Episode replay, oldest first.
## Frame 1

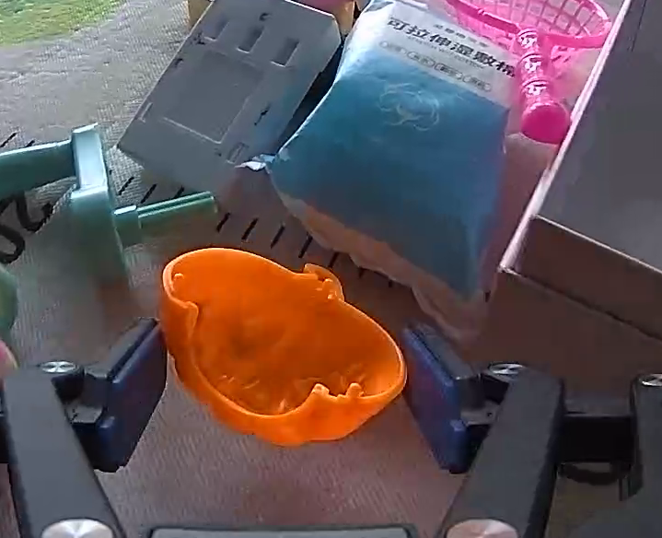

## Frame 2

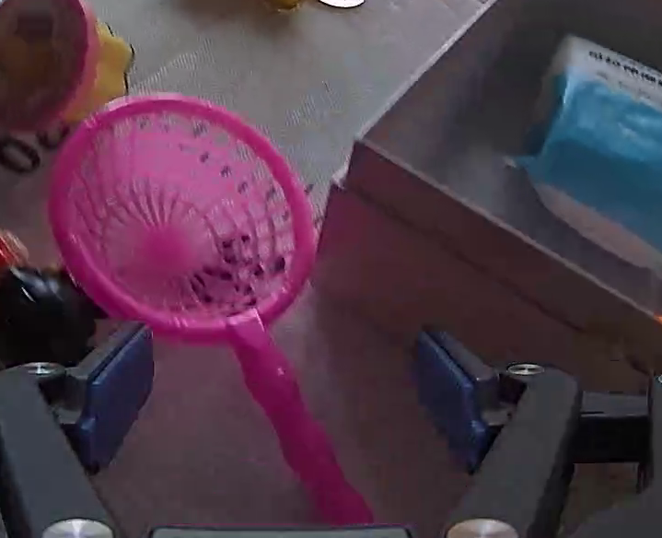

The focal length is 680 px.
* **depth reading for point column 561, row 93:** 24.5 cm.
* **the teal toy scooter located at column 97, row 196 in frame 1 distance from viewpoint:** 19.9 cm.
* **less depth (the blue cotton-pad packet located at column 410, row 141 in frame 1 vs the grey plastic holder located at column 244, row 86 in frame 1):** The blue cotton-pad packet.
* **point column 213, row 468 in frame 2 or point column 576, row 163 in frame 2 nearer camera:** Point column 213, row 468 in frame 2.
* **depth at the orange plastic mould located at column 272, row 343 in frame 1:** 13.1 cm.
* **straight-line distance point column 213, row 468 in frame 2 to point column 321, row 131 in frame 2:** 14.3 cm.
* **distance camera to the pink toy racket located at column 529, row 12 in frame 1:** 27.2 cm.
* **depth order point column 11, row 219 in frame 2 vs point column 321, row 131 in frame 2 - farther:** Point column 321, row 131 in frame 2.
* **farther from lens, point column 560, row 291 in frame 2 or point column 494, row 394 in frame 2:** Point column 560, row 291 in frame 2.
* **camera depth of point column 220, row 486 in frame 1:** 17.1 cm.
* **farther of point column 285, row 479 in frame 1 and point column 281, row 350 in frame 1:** Point column 285, row 479 in frame 1.
